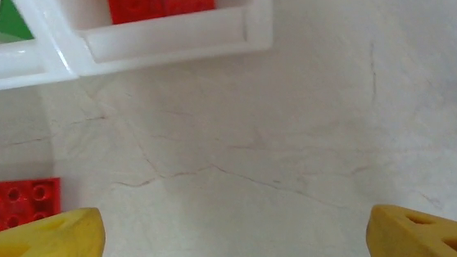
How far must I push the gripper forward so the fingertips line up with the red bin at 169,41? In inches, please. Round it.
4 inches more.
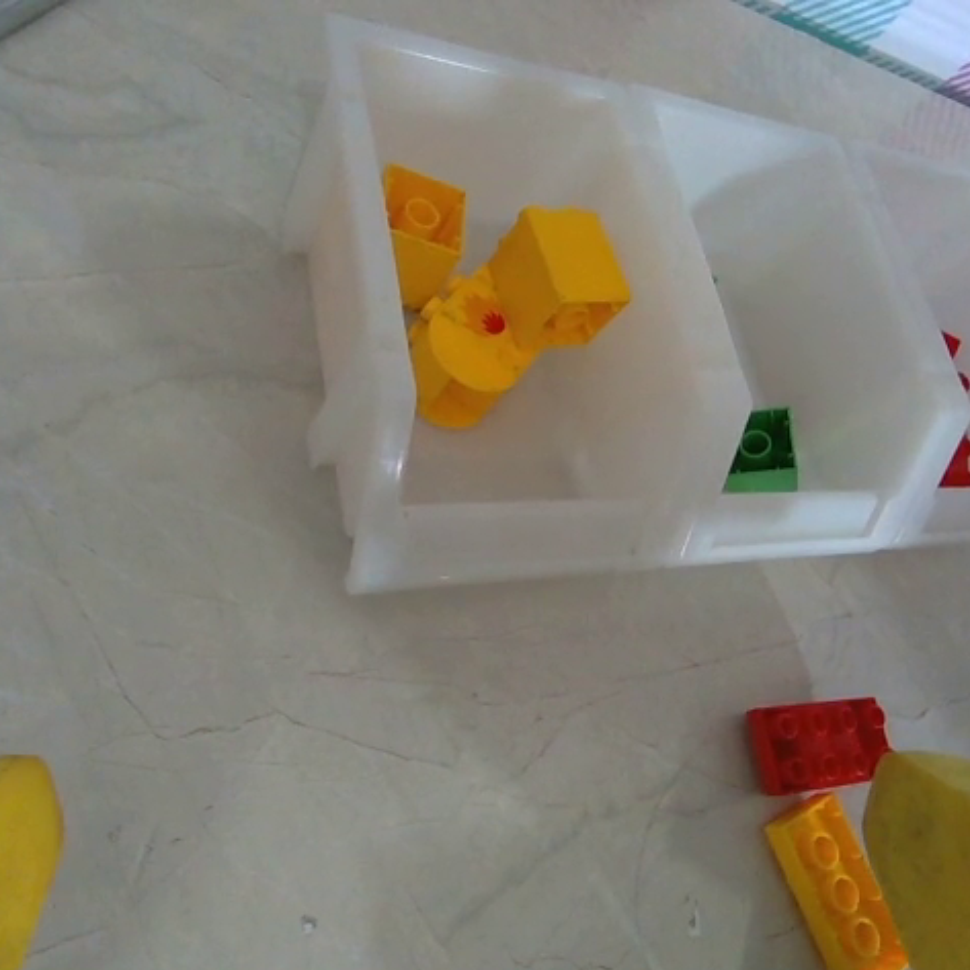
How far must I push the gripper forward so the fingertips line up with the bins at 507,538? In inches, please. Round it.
6 inches more.
